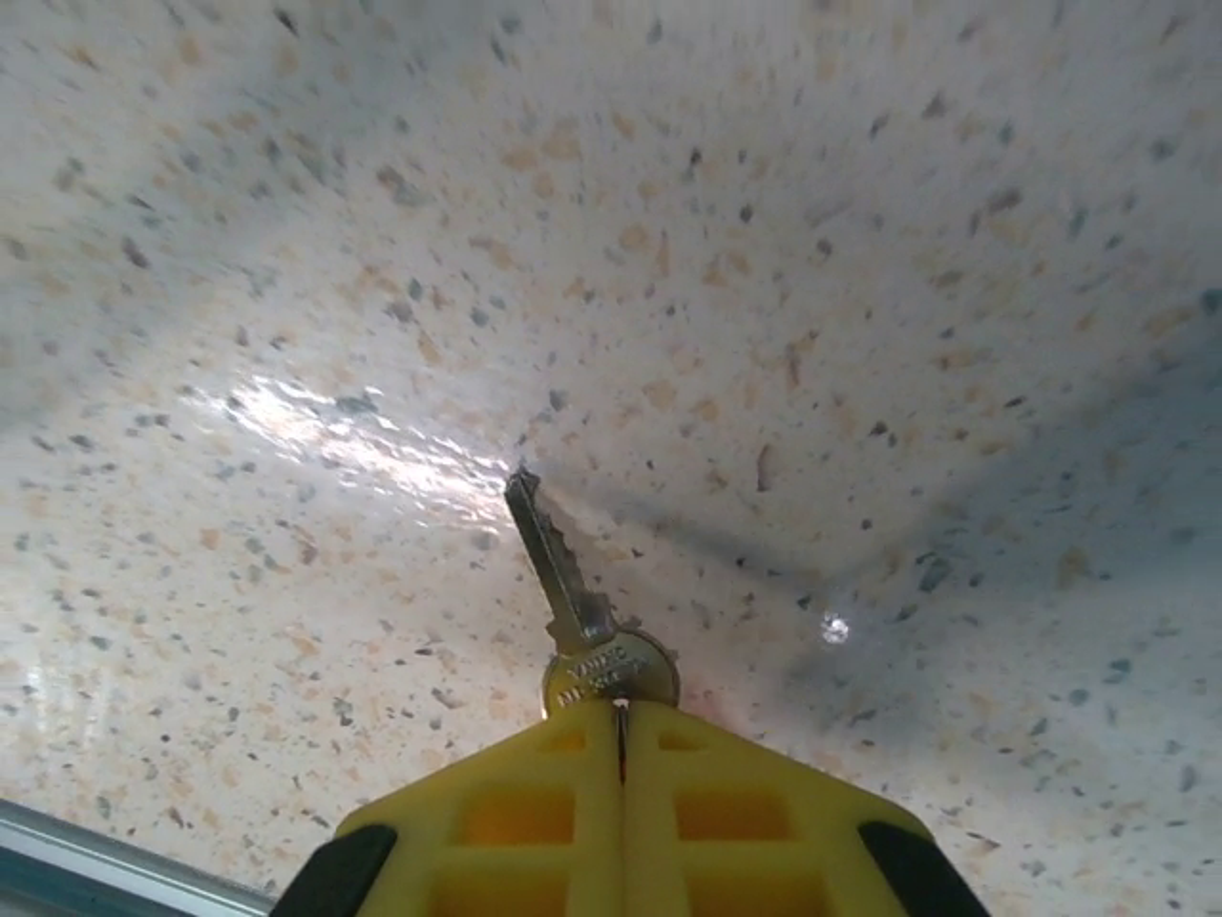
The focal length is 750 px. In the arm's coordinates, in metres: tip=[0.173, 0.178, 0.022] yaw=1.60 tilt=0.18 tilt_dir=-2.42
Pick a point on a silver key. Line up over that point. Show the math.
Silver key: pixel (569, 583)
Where the gripper would land: (634, 688)
Error right in the picture ≈ -0.010 m
Error up in the picture ≈ 0.014 m
Picture right, in the arm's axes = (cos(yaw), sin(yaw)) = (cos(1.60), sin(1.60)) = (-0.029, 1.000)
Picture up, in the arm's axes = (-sin(yaw), cos(yaw)) = (-1.000, -0.029)
Move = error right × picture right + error up × picture up = -0.010 × (-0.029, 1.000) + 0.014 × (-1.000, -0.029) = (-0.014, -0.010) m
Goal = tip + move = (0.173, 0.178) + (-0.014, -0.010) = (0.159, 0.168) m
Length of the move = √((-0.014)² + (-0.010)²) = 0.017 m
Already lined up (within 0.02 m)? 0.017 < 0.02, so yes
